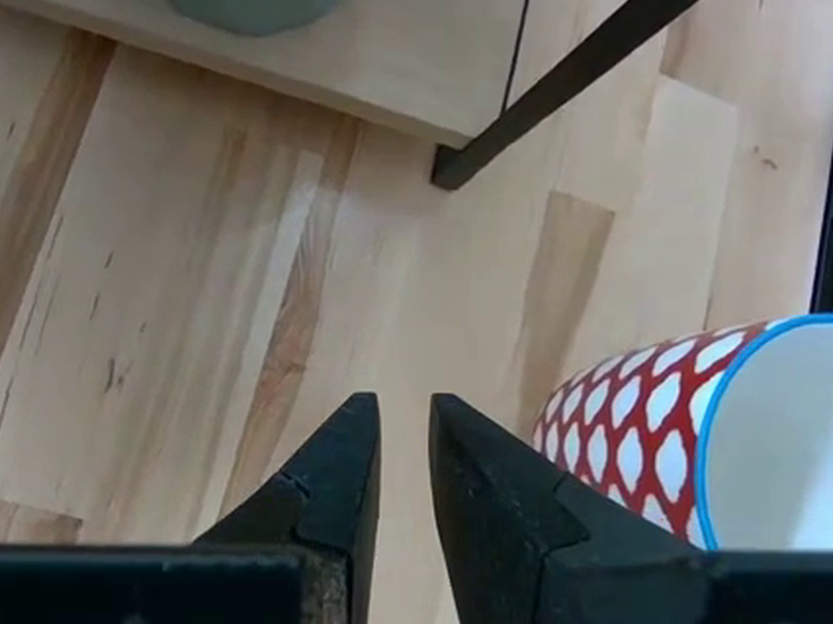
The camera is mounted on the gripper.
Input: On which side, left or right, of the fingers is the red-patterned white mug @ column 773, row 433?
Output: Hmm, right.
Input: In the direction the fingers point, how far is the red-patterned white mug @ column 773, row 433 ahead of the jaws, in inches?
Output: The red-patterned white mug @ column 773, row 433 is 3.2 in ahead.
